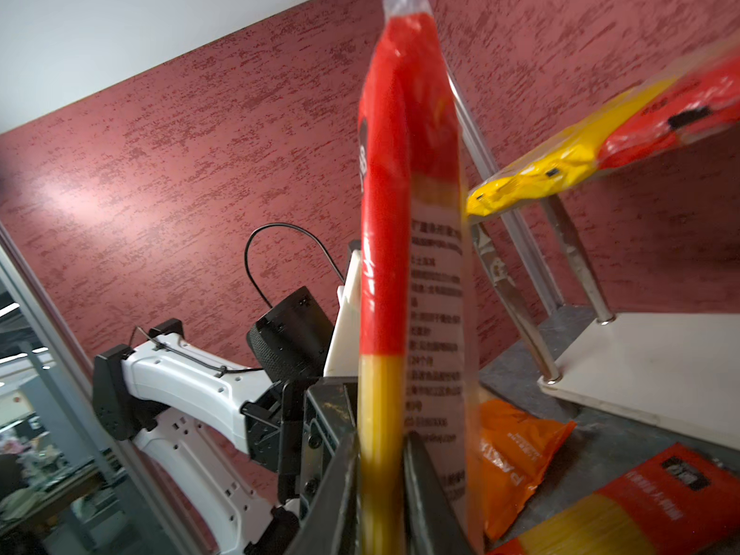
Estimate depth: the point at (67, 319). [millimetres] 670
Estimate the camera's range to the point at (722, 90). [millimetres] 155
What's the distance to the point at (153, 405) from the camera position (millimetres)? 402
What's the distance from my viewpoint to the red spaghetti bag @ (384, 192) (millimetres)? 83
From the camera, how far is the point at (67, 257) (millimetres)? 669
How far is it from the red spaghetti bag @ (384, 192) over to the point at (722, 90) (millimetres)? 199
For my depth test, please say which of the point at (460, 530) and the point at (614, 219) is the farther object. point at (614, 219)
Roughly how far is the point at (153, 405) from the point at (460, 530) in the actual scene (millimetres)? 453
